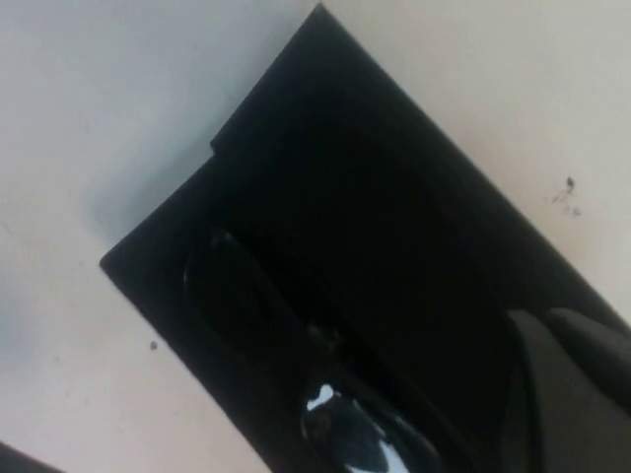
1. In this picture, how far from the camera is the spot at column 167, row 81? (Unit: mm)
Close to 311 mm.
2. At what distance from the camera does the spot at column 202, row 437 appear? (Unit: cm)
It's 28.0 cm away.
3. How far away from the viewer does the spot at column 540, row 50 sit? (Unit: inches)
Maybe 10.9 in.
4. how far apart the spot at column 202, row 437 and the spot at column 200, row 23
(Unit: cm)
The distance is about 20.6 cm.
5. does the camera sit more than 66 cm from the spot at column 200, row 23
No.
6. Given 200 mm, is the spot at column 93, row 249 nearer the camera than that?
No.
